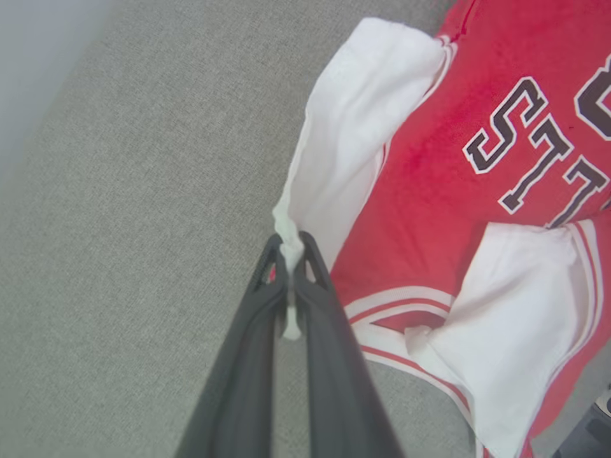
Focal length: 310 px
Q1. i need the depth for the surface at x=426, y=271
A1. 0.207 m

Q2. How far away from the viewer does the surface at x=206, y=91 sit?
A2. 0.241 m

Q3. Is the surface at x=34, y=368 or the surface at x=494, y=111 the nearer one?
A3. the surface at x=494, y=111

